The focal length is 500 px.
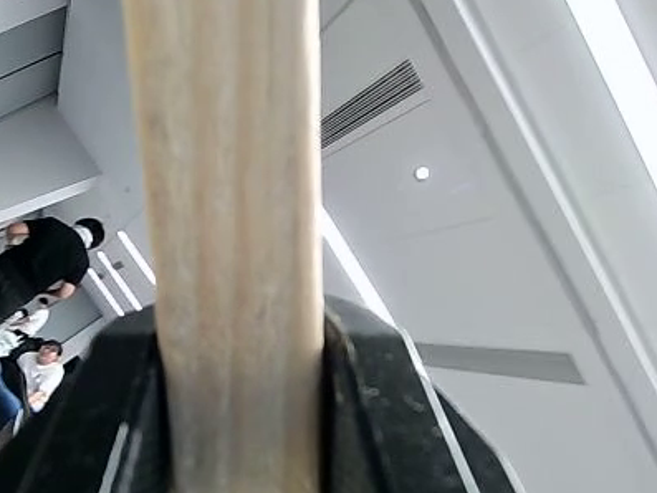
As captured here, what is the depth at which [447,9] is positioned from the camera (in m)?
1.97

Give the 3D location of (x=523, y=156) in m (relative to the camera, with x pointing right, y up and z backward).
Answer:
(0.722, 0.336, -2.066)

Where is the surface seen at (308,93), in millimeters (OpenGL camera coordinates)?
(-3, 20, -68)

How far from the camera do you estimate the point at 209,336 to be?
6.9 cm

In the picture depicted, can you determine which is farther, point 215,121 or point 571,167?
point 571,167

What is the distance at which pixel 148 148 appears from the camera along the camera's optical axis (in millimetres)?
66

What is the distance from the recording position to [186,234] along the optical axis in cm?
6.7

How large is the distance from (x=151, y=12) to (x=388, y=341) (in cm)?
5.5

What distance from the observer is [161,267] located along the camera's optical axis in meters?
0.07

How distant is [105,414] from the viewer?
0.06m

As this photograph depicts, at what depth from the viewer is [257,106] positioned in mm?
66

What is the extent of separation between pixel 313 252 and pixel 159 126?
2.7cm

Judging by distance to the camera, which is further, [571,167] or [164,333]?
[571,167]

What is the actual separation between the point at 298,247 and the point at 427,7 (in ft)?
7.09

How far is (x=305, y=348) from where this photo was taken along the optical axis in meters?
0.07

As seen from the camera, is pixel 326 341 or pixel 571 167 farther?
pixel 571 167

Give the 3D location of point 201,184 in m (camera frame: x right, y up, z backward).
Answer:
(-0.017, 0.008, -0.066)

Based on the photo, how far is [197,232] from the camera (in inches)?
2.63

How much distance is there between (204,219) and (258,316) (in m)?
0.02

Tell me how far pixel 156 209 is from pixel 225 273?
0.01 m

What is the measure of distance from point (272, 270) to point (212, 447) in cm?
2.9
